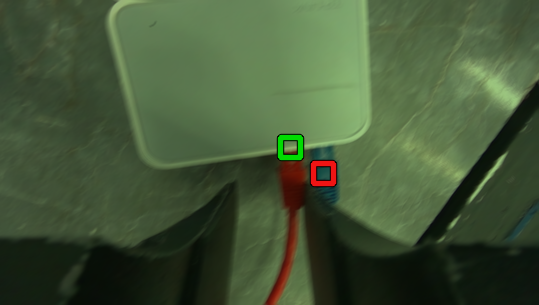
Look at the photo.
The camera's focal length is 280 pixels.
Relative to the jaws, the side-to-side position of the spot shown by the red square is 28 mm to the right.
